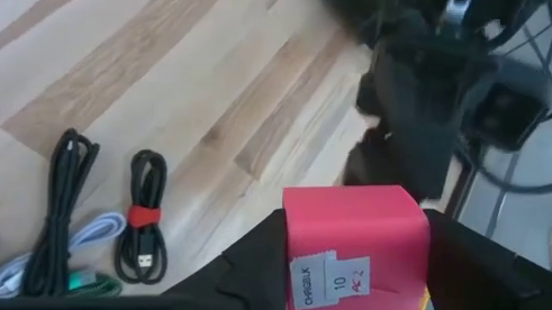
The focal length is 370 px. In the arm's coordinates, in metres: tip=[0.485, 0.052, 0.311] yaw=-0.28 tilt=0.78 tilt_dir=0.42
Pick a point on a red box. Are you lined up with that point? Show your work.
Red box: pixel (354, 242)
Going straight down, the gripper lands at: (357, 224)
Gap right in the image ≈ -0.011 m
Gap up in the image ≈ -0.003 m
Image right, in the arm's axes = (cos(yaw), sin(yaw)) = (cos(-0.28), sin(-0.28)) = (0.961, -0.276)
Image up, in the arm's axes = (-sin(yaw), cos(yaw)) = (0.276, 0.961)
Move = gap right · image right + gap up · image up = -0.011 · (0.961, -0.276) + (-0.003) · (0.276, 0.961) = (-0.011, 0.000) m
Goal = tip + move = (0.485, 0.052) + (-0.011, 0.000) = (0.474, 0.052) m
Length of the move = √((-0.011)² + 0.000²) = 0.011 m
Lined up (within 0.02 m)? 0.011 < 0.02, so yes
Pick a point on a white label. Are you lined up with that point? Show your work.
White label: pixel (331, 283)
Going straight down, the gripper lands at: (357, 224)
Gap right in the image ≈ -0.013 m
Gap up in the image ≈ -0.014 m
Image right, in the arm's axes = (cos(yaw), sin(yaw)) = (cos(-0.28), sin(-0.28)) = (0.961, -0.276)
Image up, in the arm's axes = (-sin(yaw), cos(yaw)) = (0.276, 0.961)
Move = gap right · image right + gap up · image up = -0.013 · (0.961, -0.276) + (-0.014) · (0.276, 0.961) = (-0.016, -0.010) m
Goal = tip + move = (0.485, 0.052) + (-0.016, -0.010) = (0.469, 0.042) m
Length of the move = √((-0.016)² + (-0.010)²) = 0.019 m
Lined up (within 0.02 m)? 0.019 < 0.02, so yes
